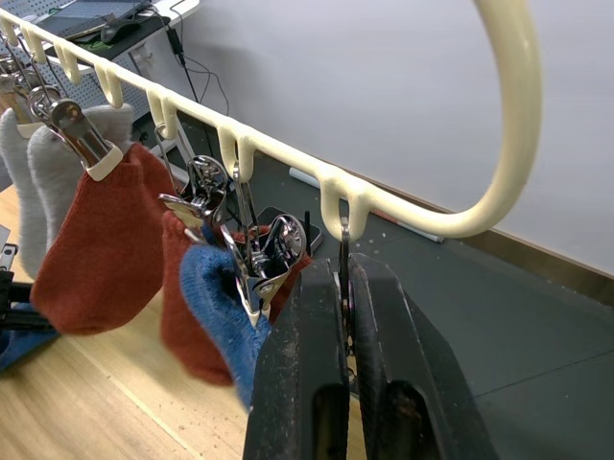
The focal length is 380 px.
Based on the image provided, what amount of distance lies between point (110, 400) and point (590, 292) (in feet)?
3.990

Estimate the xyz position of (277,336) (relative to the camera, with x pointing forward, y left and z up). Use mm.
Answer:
(71, 6, -21)

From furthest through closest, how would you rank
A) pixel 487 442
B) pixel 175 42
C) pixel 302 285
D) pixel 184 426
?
pixel 175 42
pixel 184 426
pixel 302 285
pixel 487 442

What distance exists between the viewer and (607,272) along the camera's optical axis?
0.972 meters

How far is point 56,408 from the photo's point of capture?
0.316 metres

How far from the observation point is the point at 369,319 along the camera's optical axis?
0.233 ft

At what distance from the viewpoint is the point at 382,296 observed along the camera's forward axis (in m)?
0.075

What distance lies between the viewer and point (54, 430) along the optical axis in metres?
0.305

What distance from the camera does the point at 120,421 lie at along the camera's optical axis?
30.3cm

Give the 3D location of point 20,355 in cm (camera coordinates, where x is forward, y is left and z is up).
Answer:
(33.6, 26.1, -11.6)

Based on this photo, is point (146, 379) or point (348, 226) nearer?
point (348, 226)

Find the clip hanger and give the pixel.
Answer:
(521, 124)

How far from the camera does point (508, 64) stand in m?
0.069

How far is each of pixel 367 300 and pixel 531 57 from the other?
5.5 centimetres

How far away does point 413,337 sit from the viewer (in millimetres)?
66

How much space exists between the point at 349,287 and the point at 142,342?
317 millimetres

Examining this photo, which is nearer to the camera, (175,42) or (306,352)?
(306,352)

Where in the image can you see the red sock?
(91, 240)

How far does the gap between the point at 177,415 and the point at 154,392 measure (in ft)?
0.100
